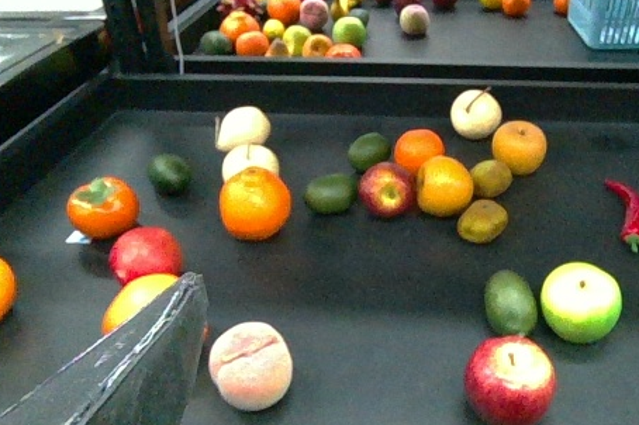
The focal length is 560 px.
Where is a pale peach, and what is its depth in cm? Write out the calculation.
Location: (249, 365)
Edges: (232, 329), (270, 405)
Apparent size = √((270 - 232)² + (405 - 329)²) = 85 px
Actual size ≈ 7.9 cm
Distance = focal length × actual size / apparent size = 560 × 7.9 / 85 = 52.0 cm
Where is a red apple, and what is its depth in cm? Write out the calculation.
Location: (510, 382)
Edges: (465, 383), (556, 383)
Apparent size = 556 - 465 = 91 px
Actual size ≈ 8.1 cm
Distance = focal length × actual size / apparent size = 560 × 8.1 / 91 = 49.8 cm
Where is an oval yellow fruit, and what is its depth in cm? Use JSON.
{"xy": [444, 185], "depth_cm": 78.9}
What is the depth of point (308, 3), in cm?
157.8
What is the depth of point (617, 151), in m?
0.96
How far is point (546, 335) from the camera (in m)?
0.61
